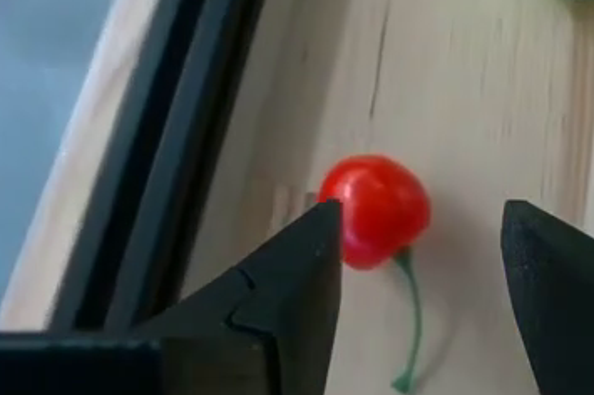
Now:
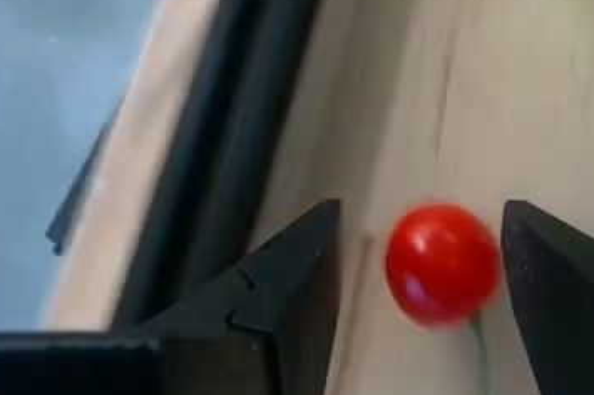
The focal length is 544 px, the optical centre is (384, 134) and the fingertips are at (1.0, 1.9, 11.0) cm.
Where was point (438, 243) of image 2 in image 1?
[367, 187]
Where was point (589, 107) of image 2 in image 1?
[515, 68]
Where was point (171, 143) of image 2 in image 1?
[119, 124]
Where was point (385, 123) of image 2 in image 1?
[326, 92]
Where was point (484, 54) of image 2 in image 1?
[416, 26]
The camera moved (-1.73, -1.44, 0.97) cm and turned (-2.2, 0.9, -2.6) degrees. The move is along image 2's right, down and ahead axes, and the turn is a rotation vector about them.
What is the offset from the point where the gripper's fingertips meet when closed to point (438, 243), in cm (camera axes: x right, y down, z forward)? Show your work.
In image 1: (367, 187)
Lens distortion: small
With the camera's turn undone = (367, 187) rotated by (2.2, -0.9, 2.6) degrees = (357, 165)
Disparity in x = 357 - 438 = -81 px
Pixels from centre = 357 - 384 = -27 px
Depth = (focal length * move right - pixels from centre * move ahead) / disparity = (544 * (-1.73) - (-27) * 0.97) / (-81) = (-941.12 - (-26.19)) / (-81) = -914.93 / (-81) = 11.3 cm
Right of the camera = (x - centre x) * depth / focal length = (438 - 384) * 11.3 / 544 = 1.1 cm
Down from the camera = (y - centre y) * depth / focal length = (243 - 134) * 11.3 / 544 = 2.3 cm
Offset = (right, down, depth) - fingertips = (1.1, 2.3, 11.3) - (1.0, 1.9, 11.0) = (0.1, 0.4, 0.3) cm
Between the fingers? yes
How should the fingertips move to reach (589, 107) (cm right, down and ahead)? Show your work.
In image 1: (515, 68)
Lens distortion: small
With the camera's turn undone = (515, 68) rotated by (2.2, -0.9, 2.6) degrees = (510, 53)
Disparity in x = 510 - 589 = -79 px
Pixels from centre = 510 - 384 = 126 px
Depth = (focal length * move right - pixels from centre * move ahead) / disparity = (544 * (-1.73) - 126 * 0.97) / (-79) = (-941.12 - 122.22) / (-79) = -1063.34 / (-79) = 13.5 cm
Right of the camera = (x - centre x) * depth / focal length = (589 - 384) * 13.5 / 544 = 5.1 cm
Down from the camera = (y - centre y) * depth / focal length = (107 - 134) * 13.5 / 544 = -0.7 cm
Offset = (right, down, depth) - fingertips = (5.1, -0.7, 13.5) - (1.0, 1.9, 11.0) = (4.1, -2.6, 2.5) cm
Between the fingers? no
